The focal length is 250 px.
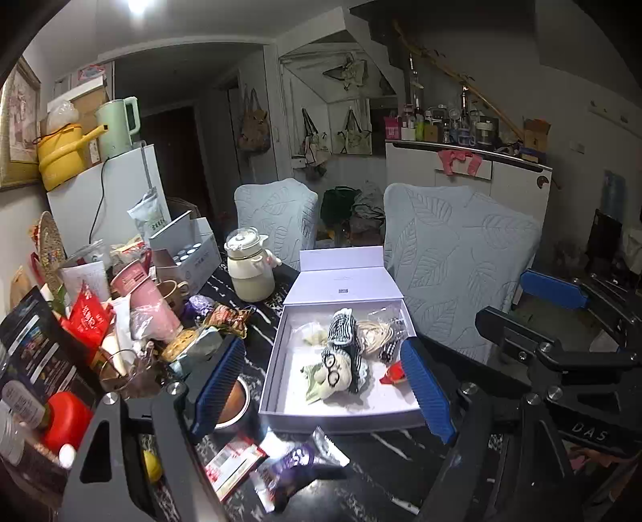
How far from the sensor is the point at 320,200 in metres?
2.260

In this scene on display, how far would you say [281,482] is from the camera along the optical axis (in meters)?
0.196

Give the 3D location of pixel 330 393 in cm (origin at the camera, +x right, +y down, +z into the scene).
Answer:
(1.4, 16.9, 31.2)

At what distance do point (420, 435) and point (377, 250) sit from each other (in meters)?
0.465

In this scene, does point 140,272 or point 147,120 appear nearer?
point 140,272

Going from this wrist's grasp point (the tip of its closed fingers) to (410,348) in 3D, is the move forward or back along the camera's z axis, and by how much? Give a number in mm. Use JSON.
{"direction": "back", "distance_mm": 29}

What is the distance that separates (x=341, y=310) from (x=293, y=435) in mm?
213

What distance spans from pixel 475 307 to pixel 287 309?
0.457 metres

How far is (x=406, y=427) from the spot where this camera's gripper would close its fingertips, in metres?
0.259

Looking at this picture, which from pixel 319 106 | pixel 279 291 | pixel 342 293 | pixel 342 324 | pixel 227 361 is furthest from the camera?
pixel 319 106

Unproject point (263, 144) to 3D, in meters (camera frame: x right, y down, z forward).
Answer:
(-0.509, -1.138, 1.955)

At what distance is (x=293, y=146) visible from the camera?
73.54 inches

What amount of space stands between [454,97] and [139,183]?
203.1 cm

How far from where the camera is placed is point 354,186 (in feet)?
7.505

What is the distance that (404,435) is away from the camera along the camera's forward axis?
10.48 inches

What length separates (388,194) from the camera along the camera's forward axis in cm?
64.0

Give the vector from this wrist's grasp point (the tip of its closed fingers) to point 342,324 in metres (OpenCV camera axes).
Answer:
(0.035, 0.047, 0.245)

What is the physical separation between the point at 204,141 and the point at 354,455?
13.107 feet

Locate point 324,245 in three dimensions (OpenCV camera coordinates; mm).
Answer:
(40, -227, 2176)

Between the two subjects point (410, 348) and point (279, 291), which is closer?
point (410, 348)

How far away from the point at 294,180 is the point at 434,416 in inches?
30.71

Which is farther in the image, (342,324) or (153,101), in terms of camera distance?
(153,101)

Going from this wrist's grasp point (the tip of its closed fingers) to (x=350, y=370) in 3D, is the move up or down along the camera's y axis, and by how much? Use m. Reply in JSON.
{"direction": "down", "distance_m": 0.098}

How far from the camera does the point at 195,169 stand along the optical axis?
3.194m

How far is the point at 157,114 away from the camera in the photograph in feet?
7.942

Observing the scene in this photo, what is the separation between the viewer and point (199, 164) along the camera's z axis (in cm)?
319.8

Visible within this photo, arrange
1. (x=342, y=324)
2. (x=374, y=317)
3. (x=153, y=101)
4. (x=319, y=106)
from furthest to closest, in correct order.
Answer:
(x=153, y=101)
(x=319, y=106)
(x=374, y=317)
(x=342, y=324)
